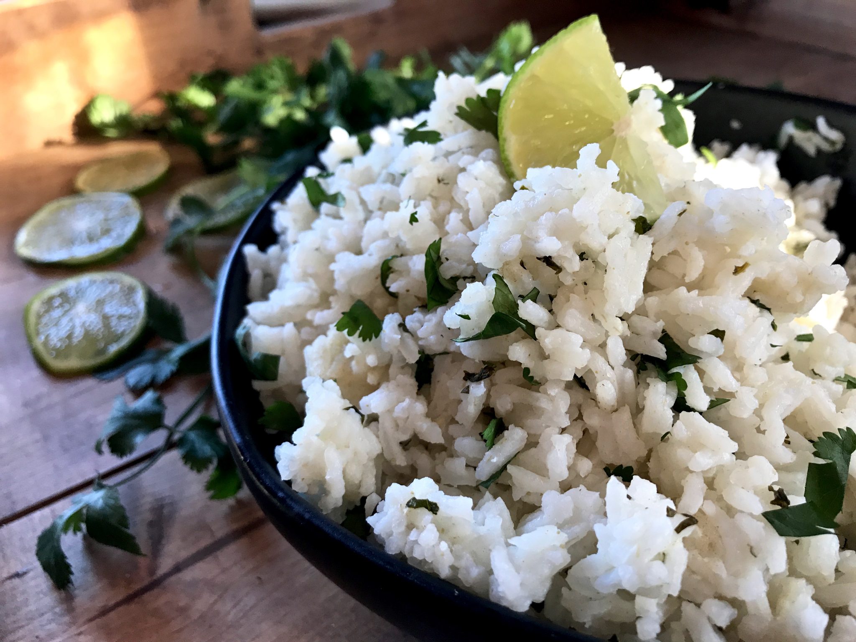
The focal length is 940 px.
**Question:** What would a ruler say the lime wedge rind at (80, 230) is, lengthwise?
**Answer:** Approx. 4.9 cm

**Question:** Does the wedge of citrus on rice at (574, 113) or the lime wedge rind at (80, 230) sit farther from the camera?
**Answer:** The lime wedge rind

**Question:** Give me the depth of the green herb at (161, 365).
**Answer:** Approx. 28.7 cm

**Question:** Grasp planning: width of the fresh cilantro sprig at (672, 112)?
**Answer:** Approx. 1.7 cm

